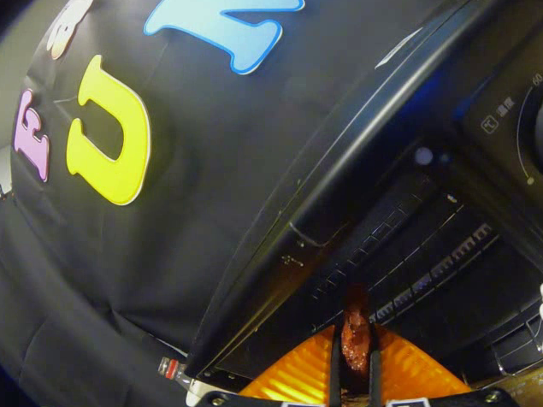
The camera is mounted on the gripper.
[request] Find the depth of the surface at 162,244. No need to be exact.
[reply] About 24 inches.
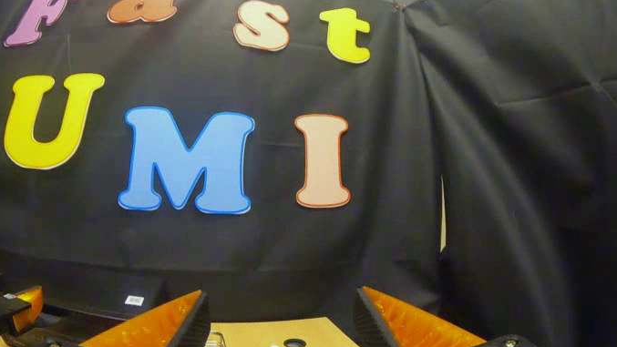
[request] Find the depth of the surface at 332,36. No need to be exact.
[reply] About 35 inches.
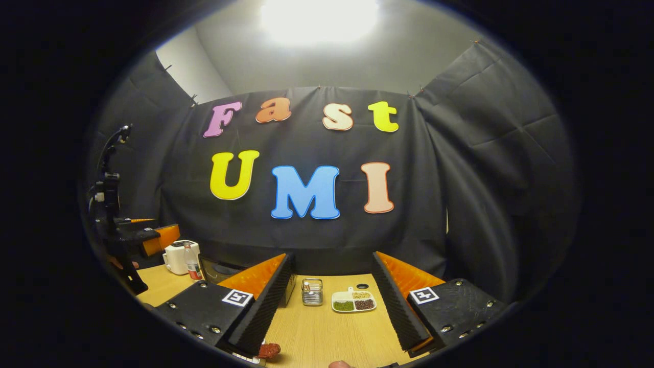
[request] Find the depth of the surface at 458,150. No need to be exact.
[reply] About 24 inches.
